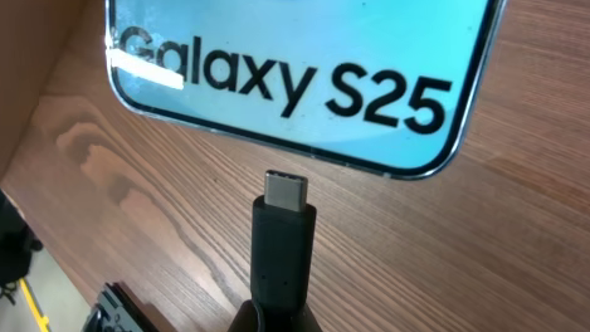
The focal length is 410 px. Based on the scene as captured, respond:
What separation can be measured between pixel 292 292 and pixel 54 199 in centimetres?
69.9

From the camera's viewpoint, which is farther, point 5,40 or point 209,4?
point 5,40

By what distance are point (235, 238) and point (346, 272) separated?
140 millimetres

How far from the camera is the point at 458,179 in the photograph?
0.372 m

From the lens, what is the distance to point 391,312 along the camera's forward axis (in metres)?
0.375

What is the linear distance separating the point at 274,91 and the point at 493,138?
344 millimetres

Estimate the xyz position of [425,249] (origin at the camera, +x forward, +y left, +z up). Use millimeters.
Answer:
(373, -118, -76)

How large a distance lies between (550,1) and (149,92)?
40.5 cm

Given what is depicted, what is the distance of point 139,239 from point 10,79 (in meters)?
0.409

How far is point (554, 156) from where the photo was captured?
34.2cm

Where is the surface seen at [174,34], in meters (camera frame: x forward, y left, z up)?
(0.076, 0.023, 0.025)

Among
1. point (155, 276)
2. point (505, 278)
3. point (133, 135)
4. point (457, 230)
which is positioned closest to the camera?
point (505, 278)

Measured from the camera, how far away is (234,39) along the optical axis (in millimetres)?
73

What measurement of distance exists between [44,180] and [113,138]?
0.182 meters

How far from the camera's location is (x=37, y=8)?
675mm

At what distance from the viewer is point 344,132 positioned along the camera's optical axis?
7.1 centimetres

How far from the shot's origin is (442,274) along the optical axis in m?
0.362

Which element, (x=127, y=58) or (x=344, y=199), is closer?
(x=127, y=58)

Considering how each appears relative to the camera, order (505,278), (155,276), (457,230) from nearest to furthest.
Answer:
1. (505,278)
2. (457,230)
3. (155,276)

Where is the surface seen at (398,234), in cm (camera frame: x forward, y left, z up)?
(38.7, -9.6, -6.5)

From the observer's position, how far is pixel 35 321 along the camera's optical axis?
195.8cm

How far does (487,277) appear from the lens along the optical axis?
1.134ft
